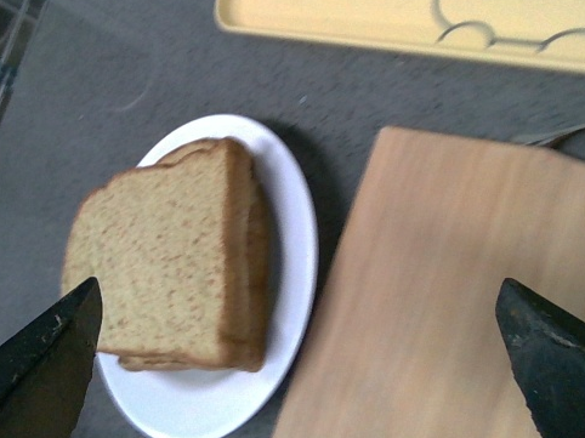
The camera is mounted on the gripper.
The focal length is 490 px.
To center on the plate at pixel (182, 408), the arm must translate left.
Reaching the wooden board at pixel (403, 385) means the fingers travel 5.8 cm to the right, 10.7 cm down and 5.9 cm forward.
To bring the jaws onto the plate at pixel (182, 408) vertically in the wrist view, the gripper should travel 17.2 cm down.
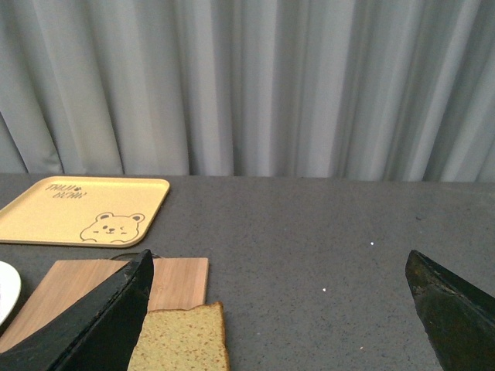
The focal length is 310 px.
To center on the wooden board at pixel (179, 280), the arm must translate left.
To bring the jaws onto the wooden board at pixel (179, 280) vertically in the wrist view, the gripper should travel 26.9 cm down.
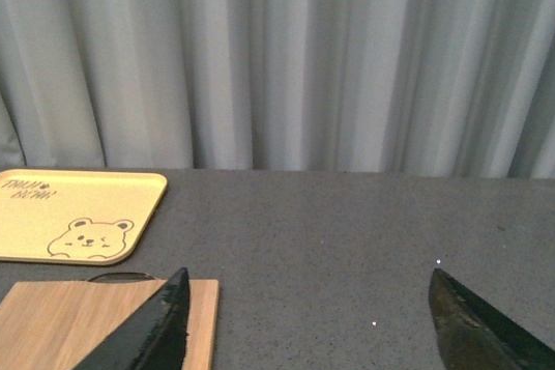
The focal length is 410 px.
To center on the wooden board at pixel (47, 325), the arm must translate left.
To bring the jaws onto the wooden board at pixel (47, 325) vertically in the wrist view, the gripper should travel 27.4 cm down.
